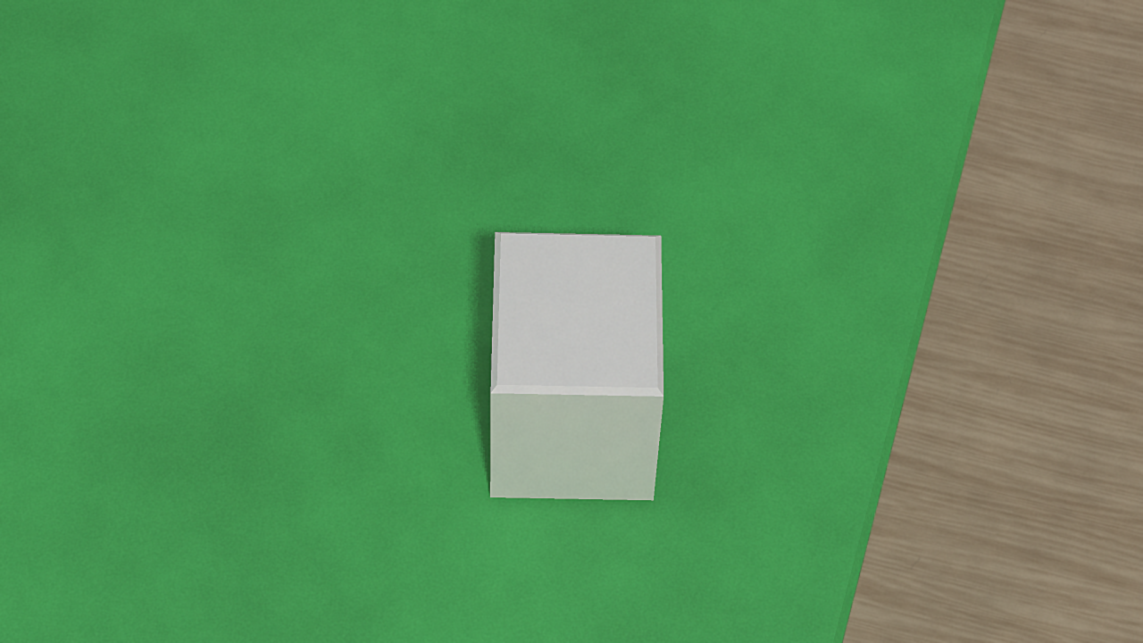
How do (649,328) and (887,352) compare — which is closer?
(649,328)

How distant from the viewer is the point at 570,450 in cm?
64.6

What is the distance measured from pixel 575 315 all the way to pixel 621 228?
81 mm

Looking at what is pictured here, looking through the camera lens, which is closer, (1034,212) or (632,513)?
(632,513)

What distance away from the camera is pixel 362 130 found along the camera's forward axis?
0.730 meters

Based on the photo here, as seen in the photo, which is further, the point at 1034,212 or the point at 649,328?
the point at 1034,212

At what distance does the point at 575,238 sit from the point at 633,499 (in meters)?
0.067

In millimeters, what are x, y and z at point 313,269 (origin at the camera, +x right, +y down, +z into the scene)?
(-67, -14, 703)

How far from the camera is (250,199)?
716mm

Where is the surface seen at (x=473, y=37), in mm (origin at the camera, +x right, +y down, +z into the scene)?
(-27, -79, 750)

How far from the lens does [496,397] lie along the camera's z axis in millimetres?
627

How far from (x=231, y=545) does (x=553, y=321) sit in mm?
97

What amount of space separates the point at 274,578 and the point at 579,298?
0.329ft

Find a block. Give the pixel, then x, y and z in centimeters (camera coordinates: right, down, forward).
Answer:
(576, 366), at (0.1, 1.0, 62.8)

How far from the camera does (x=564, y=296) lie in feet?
2.099

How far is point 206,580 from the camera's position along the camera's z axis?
65.0cm

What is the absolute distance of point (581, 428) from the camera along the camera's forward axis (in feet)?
2.091

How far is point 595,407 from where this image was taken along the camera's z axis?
0.630 meters
